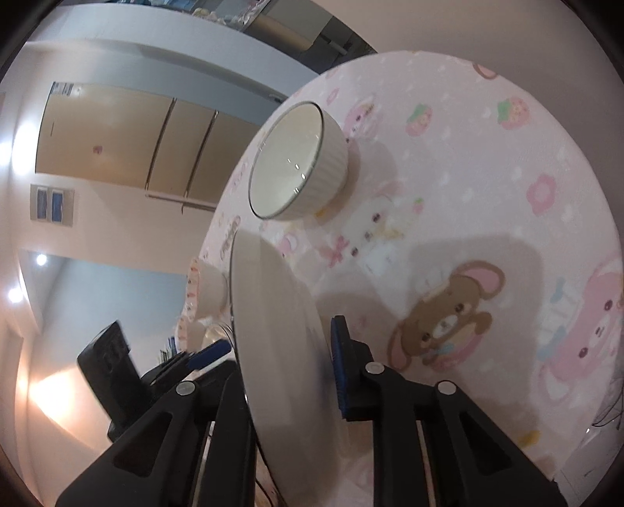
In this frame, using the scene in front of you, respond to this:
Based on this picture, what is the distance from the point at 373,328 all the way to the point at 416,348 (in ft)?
0.132

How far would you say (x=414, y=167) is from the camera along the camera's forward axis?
0.541 feet

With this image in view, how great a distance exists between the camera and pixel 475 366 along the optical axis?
111 mm

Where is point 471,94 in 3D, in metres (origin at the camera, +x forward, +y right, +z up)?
(0.123, 0.127, 0.132)

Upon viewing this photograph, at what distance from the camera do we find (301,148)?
23.5cm

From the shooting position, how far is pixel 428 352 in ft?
0.455

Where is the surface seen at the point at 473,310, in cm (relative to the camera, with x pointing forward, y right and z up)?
(12.0, 10.0, -3.1)

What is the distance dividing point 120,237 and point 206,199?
38.59 inches

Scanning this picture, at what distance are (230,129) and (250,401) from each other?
52.64 inches

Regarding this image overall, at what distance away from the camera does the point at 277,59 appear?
3.278 ft

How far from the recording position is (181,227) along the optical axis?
68.08 inches

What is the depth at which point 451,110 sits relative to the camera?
13.9 cm

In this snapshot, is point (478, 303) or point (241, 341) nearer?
point (241, 341)

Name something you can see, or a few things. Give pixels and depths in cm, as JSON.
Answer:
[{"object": "plate", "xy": [277, 335], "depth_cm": 7.9}]

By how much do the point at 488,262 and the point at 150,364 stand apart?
3073mm

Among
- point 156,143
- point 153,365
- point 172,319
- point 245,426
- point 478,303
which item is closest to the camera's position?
point 245,426

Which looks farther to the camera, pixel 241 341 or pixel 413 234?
pixel 413 234

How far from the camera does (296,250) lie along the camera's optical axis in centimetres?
26.8
